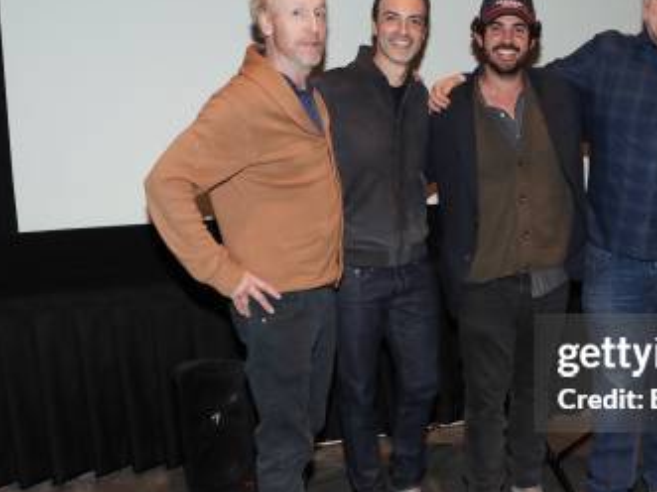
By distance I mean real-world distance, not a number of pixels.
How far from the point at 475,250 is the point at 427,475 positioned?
4.02 feet

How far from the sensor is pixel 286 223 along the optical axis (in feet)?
7.12

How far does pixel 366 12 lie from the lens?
3431 millimetres

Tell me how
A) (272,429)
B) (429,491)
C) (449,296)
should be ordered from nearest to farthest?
(272,429)
(449,296)
(429,491)

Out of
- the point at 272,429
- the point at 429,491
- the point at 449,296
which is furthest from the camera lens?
the point at 429,491

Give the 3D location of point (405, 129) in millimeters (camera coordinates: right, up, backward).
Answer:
(235, 351, -2533)

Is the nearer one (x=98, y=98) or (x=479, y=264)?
(x=479, y=264)

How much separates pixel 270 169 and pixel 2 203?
5.11ft

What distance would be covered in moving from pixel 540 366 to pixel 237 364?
1.07m

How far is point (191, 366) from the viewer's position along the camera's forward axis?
3.06m

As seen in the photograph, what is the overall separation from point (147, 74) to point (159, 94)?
3.4 inches

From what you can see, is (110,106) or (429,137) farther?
(110,106)

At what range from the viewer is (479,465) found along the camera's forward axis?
269cm

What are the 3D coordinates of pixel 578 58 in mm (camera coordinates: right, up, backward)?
(815, 613, -2672)

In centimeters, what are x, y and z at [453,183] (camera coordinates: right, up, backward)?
(38, 19, -252)

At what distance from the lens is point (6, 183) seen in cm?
328

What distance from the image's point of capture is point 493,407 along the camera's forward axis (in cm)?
262

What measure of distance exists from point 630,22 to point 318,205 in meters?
2.20

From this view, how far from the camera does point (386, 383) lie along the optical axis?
3.64 metres

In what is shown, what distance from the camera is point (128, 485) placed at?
3.44m

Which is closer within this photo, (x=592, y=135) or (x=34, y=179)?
(x=592, y=135)

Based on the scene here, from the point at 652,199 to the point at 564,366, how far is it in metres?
1.28

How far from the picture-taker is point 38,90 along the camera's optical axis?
3.26m
